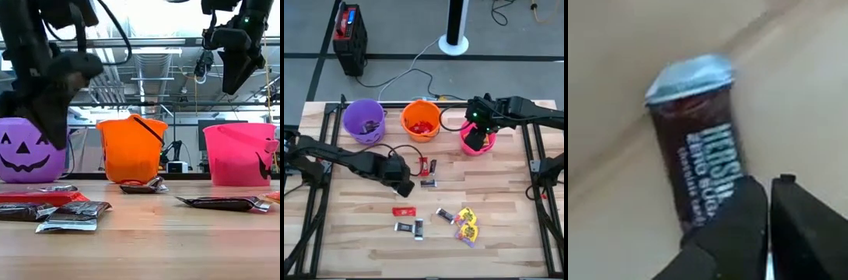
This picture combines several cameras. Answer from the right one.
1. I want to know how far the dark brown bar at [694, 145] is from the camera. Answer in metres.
0.162 m
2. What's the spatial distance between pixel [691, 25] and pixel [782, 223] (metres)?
0.093 m
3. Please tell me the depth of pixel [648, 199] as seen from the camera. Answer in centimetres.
16.7 cm
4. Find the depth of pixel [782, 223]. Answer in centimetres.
8.8 cm
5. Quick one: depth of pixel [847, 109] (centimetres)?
17.3 cm
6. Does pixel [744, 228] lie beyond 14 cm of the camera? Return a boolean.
false
